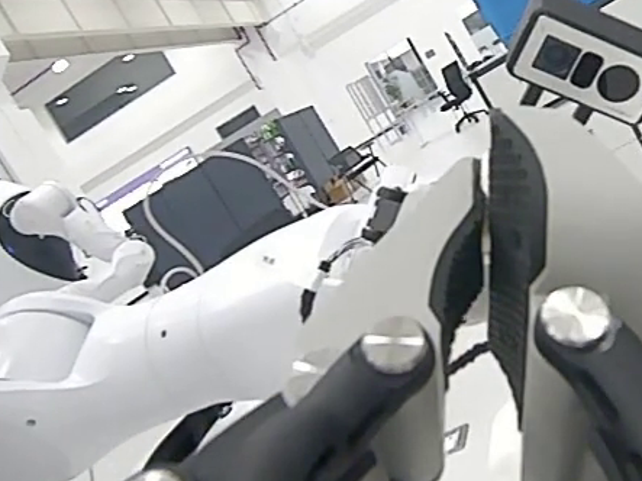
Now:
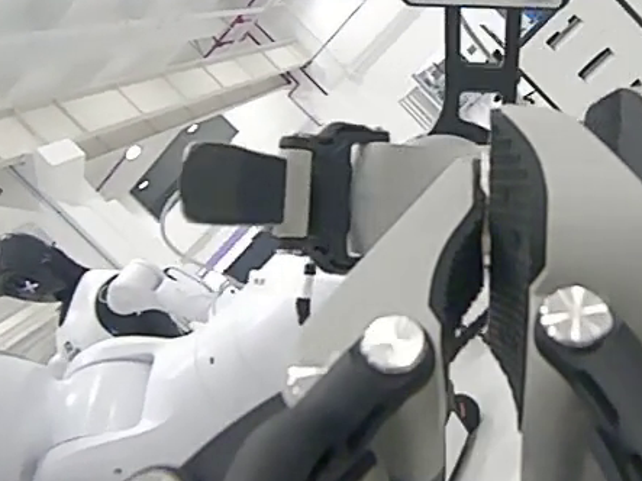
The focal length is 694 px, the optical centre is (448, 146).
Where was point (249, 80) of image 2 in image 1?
[200, 25]
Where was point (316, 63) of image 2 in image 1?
[273, 25]
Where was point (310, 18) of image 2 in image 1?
out of view
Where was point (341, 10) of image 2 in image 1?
out of view
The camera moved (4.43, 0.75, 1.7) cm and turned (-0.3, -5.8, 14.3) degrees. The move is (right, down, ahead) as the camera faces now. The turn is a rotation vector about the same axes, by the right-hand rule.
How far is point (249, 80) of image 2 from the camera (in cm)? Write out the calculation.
Same point in image 1: (200, 25)
Lens distortion: small
With the camera's turn undone = (200, 25) rotated by (0.3, 5.8, -14.3) degrees = (254, 80)
Shift in x = 254 - 249 = 5 px, too small to triangulate
Depth by eye ≈ 691.5 cm
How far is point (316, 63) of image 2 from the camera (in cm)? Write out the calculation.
Same point in image 1: (273, 25)
Lens distortion: small
With the camera's turn undone = (273, 25) rotated by (0.3, 5.8, -14.3) degrees = (321, 61)
Shift in x = 321 - 316 = 5 px, too small to triangulate
Depth by eye ≈ 676.8 cm
